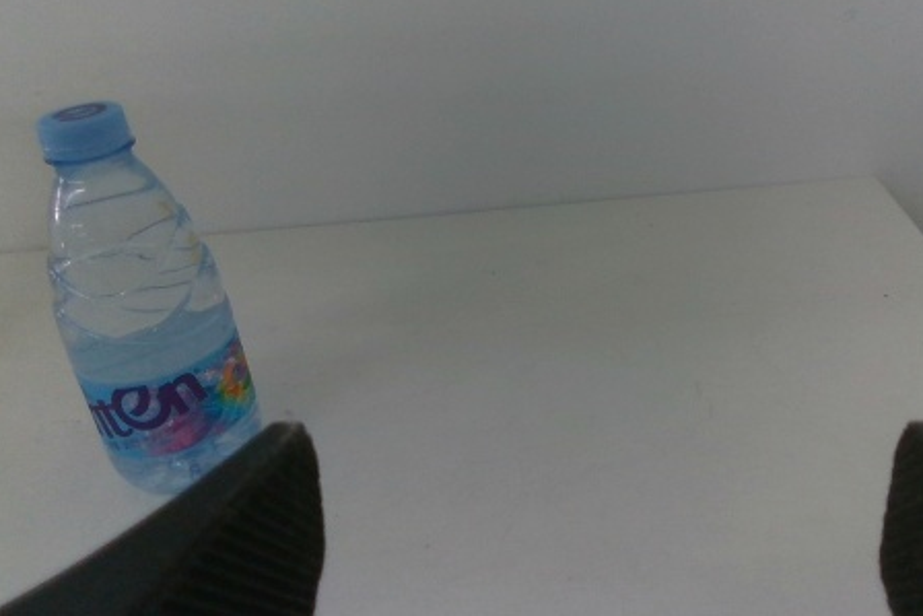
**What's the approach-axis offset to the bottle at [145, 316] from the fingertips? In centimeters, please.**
23.3 cm in the pointing direction.

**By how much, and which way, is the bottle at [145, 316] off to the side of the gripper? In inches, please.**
6.6 in to the left.

